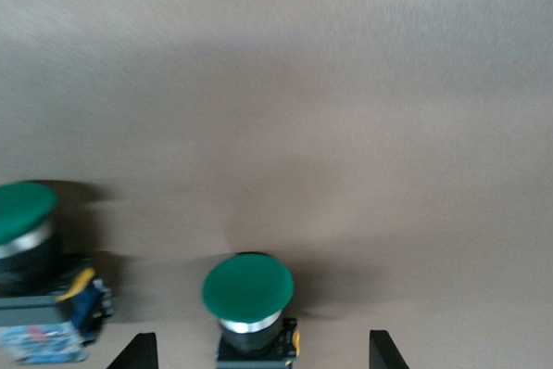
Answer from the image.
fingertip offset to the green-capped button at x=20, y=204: Left: 0.09 m, up: 0.06 m, back: 0.02 m.
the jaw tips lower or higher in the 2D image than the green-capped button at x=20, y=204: Lower.
